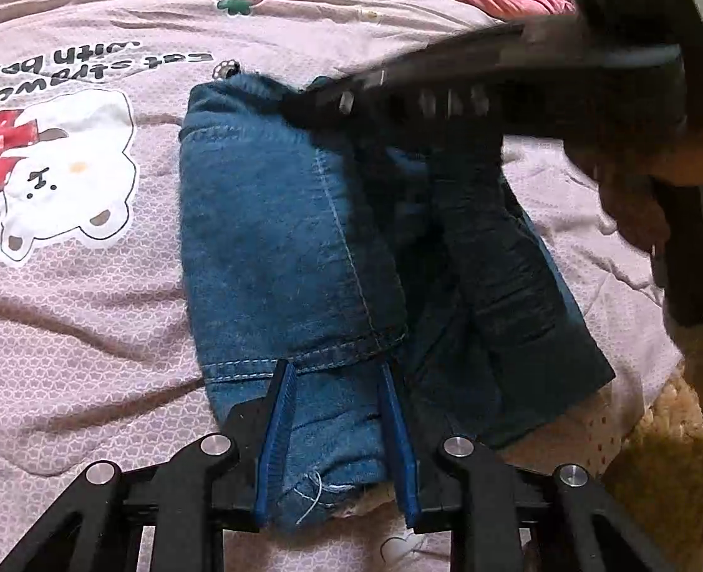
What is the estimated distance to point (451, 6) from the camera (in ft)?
1.621

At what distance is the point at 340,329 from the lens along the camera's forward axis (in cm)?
12.5

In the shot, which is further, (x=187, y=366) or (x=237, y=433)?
(x=187, y=366)

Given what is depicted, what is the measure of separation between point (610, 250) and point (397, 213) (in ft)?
0.752

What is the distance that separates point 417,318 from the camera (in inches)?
5.54

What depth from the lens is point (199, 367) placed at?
130 millimetres

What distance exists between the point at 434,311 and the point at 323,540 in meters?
0.095

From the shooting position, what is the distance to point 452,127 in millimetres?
73

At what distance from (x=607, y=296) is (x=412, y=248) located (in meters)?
0.186

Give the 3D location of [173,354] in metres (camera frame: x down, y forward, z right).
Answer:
(0.025, 0.129, -0.065)

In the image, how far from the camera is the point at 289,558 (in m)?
0.109

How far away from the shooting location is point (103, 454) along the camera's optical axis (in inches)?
4.06

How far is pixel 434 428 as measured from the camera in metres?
0.087

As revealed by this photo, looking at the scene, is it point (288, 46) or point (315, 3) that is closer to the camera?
point (288, 46)

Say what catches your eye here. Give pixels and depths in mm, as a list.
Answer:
- pants [272,233]: 131 mm
- pink quilt [23,321]: 111 mm

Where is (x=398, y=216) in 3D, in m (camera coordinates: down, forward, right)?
(-0.026, 0.144, 0.018)

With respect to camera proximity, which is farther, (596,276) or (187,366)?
(596,276)

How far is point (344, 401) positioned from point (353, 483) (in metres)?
0.027
